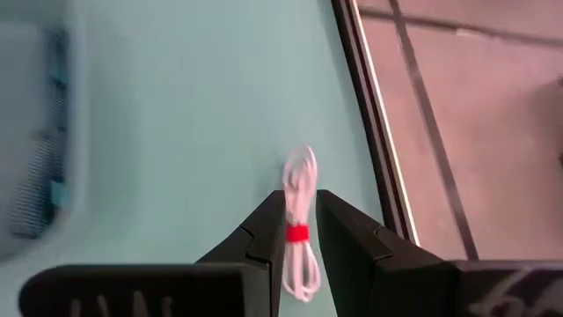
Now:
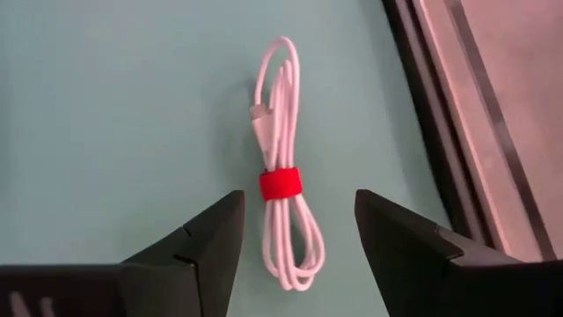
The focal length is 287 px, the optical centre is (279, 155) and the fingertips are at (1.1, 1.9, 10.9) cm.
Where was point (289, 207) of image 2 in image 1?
[299, 247]
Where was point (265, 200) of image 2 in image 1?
[288, 242]
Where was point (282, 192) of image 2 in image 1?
[299, 239]
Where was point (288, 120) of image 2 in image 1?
[305, 196]
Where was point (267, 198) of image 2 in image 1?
[290, 241]
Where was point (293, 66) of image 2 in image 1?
[312, 164]
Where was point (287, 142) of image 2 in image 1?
[305, 208]
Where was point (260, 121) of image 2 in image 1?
[289, 195]
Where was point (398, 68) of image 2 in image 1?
[369, 163]
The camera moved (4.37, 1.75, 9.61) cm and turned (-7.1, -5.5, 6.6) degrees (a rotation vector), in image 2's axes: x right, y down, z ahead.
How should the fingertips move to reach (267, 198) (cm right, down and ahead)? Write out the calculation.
In image 1: (290, 241)
Lens distortion: small
With the camera's turn undone = (290, 241) rotated by (7.1, 5.5, -6.6) degrees = (325, 201)
Parallax in x = 325 − 267 = 58 px
Pixels from centre = 325 − 279 = 46 px
Depth = (focal length × move right − pixels from centre × move ahead) / parallax = (287 × 4.37 − 46 × 9.61) / 58 = (1254.19 − 442.06) / 58 = 812.13 / 58 = 14.0 cm
Right of the camera = (x − centre x) × depth / focal length = (267 − 279) × 14.0 / 287 = -0.6 cm
Down from the camera = (y − centre y) × depth / focal length = (198 − 155) × 14.0 / 287 = 2.1 cm
From the fingertips = (right, down, depth) − fingertips = (-0.6, 2.1, 14.0) − (1.1, 1.9, 10.9) = (-1.7, 0.2, 3.1) cm
Between the fingers? no
